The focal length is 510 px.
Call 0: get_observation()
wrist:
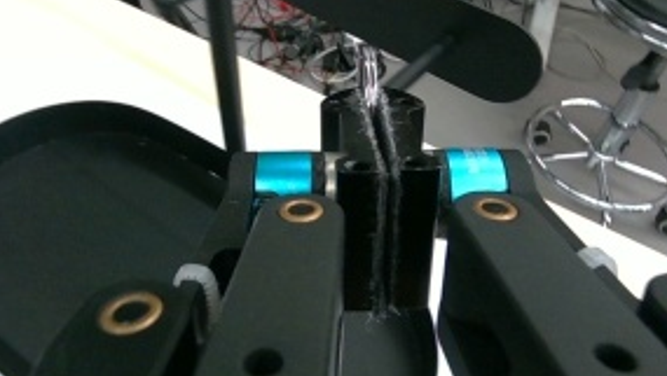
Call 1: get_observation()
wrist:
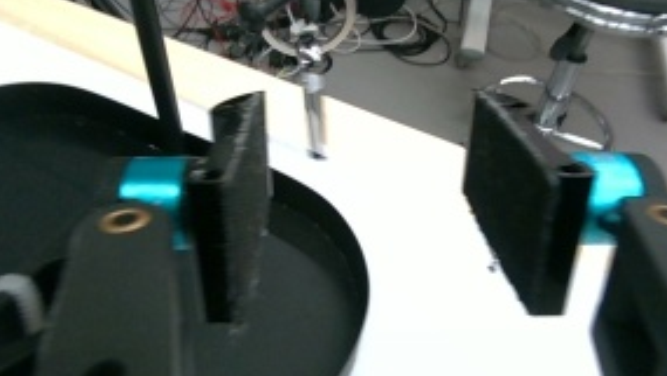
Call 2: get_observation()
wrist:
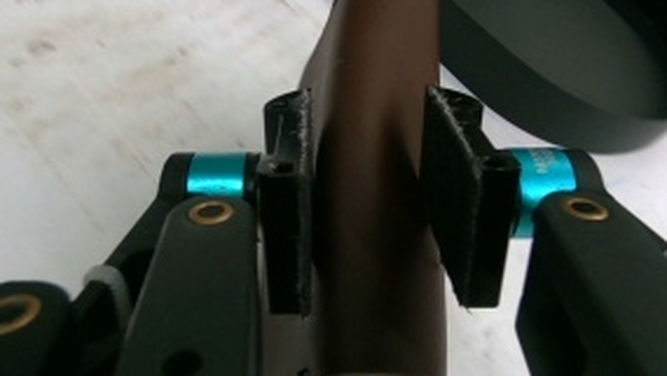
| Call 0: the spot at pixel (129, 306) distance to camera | 62 mm |
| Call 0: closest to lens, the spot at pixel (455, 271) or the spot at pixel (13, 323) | the spot at pixel (455, 271) |
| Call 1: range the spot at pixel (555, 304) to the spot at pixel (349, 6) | 111 mm |
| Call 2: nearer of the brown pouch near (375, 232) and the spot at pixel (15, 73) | the brown pouch near (375, 232) |
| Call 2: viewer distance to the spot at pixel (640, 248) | 70 mm |
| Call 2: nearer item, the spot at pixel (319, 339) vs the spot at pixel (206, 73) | the spot at pixel (319, 339) |
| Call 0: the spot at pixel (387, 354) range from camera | 264 mm |
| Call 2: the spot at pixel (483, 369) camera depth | 174 mm |
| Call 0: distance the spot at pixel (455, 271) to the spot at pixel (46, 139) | 325 mm |
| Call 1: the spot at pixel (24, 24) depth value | 409 mm |
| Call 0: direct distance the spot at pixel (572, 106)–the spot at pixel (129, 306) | 1482 mm |
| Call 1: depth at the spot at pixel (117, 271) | 65 mm |
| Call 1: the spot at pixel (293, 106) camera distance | 397 mm |
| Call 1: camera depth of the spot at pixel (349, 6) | 161 mm |
